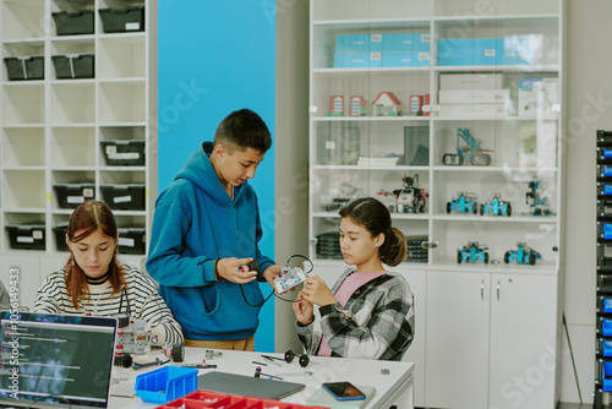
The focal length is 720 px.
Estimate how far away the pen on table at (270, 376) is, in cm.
217.4
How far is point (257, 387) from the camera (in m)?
2.020
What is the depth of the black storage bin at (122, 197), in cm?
453.9
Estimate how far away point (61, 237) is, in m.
4.707
